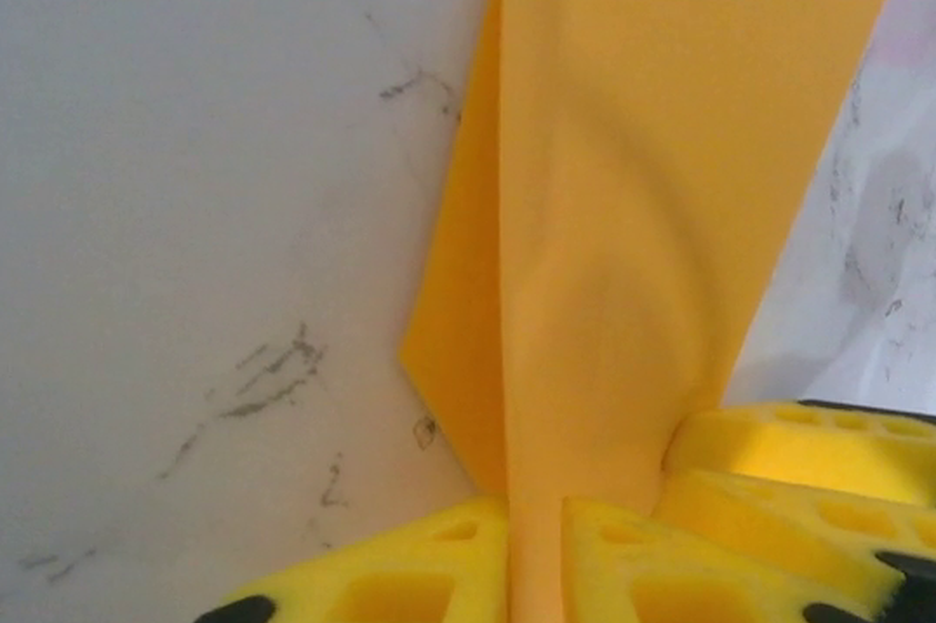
To be level with the paper at [658, 166], the gripper must still advance 45 mm.
In the photo, the paper at [658, 166] is found to the right of the gripper.
In the end effector frame, the vertical misalignment between the approach axis and the paper at [658, 166] is 39 mm up.
